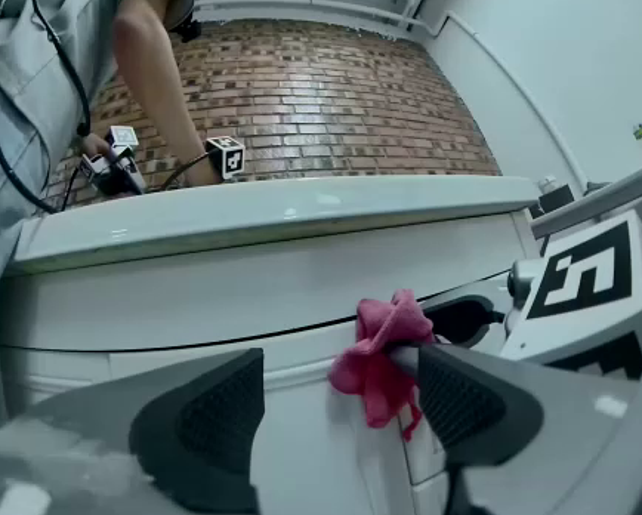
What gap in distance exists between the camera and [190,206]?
18.7 centimetres

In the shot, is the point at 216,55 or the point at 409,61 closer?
the point at 216,55

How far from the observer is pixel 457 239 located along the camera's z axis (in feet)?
0.924

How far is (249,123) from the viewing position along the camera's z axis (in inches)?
30.93

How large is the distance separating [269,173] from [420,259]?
0.668 metres

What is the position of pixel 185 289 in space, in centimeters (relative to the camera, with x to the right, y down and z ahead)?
(-13.7, 3.4, 21.1)

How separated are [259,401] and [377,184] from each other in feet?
0.719

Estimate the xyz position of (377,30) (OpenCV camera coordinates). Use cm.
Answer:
(39.9, -165.8, 111.7)

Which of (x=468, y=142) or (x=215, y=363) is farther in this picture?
(x=468, y=142)

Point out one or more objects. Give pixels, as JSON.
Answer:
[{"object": "cloth", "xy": [377, 351]}]

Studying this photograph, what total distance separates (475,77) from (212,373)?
5.853 ft

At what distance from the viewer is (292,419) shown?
8.10 inches

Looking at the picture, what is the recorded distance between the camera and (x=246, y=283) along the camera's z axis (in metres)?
0.223

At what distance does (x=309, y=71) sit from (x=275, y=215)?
3.708 feet

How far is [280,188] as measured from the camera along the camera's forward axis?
0.207 metres

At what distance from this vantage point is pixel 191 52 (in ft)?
2.627

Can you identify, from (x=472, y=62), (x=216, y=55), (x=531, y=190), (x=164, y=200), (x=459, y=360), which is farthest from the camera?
(x=472, y=62)

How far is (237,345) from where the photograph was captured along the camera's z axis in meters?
0.210
